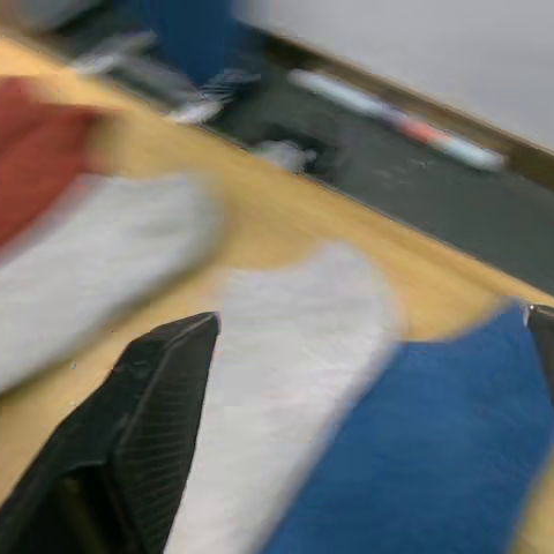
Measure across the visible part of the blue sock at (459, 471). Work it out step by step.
Real size ~ 7.0 cm
Endpoints: (355, 407), (521, 510)
Size in the image = sqrt((521 - 355)**2 + (510 - 407)**2) = 195 px
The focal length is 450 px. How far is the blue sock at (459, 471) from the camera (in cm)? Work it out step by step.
Depth = focal length * real size / size in the image = 450 * 7.0 / 195 = 16.2 cm
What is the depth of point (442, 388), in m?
0.183
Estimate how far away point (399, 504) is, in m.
0.162
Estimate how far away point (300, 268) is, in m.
0.222
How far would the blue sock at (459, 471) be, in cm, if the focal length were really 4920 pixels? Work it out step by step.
Depth = focal length * real size / size in the image = 4920 * 7.0 / 195 = 176.6 cm
